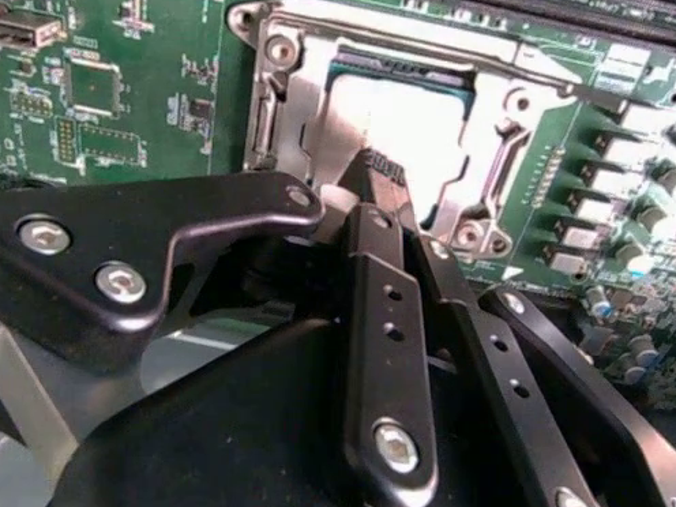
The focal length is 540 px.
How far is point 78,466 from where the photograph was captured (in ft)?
0.18

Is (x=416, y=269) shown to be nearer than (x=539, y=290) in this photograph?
Yes

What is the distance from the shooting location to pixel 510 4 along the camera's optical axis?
0.14 meters

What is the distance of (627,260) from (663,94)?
54mm

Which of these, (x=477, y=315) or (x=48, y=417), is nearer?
(x=48, y=417)

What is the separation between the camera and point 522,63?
14.8 centimetres

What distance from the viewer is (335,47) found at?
0.14 meters

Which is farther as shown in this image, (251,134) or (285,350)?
(251,134)

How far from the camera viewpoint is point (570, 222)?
0.17m

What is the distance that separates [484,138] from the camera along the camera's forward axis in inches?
6.18

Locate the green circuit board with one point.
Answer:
(94, 62)

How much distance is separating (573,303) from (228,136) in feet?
0.44

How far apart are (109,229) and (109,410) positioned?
0.03 metres

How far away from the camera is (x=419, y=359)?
8.3cm

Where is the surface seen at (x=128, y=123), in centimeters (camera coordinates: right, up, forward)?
(-6.7, 4.2, 16.8)

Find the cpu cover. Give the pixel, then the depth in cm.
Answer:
(513, 150), 16.1 cm

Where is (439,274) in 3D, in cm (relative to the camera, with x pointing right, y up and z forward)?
(2.2, -0.4, 11.7)

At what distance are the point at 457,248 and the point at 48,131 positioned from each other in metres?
0.14

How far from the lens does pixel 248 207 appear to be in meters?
0.10
